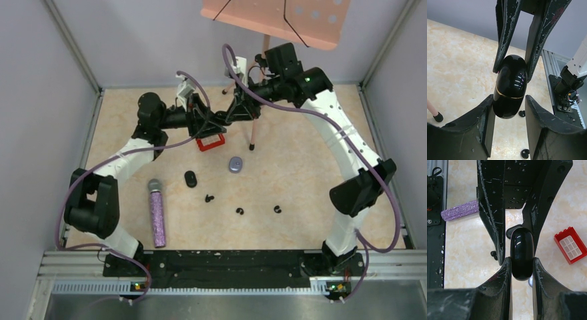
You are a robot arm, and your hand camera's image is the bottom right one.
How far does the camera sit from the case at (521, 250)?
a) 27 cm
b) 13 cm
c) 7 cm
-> b)
